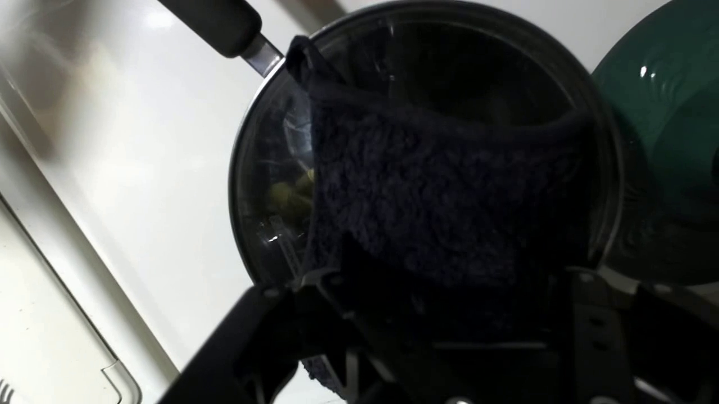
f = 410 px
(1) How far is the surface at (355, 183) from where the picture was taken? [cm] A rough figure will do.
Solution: ~16 centimeters
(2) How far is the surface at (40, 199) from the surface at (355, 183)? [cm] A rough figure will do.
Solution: ~33 centimeters
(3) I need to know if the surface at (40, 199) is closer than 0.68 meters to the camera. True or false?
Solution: True
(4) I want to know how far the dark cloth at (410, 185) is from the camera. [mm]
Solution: ~153 millimeters
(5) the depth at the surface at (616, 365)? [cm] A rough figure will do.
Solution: ~8 centimeters
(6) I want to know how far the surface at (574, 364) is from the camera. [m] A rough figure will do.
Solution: ~0.08 meters
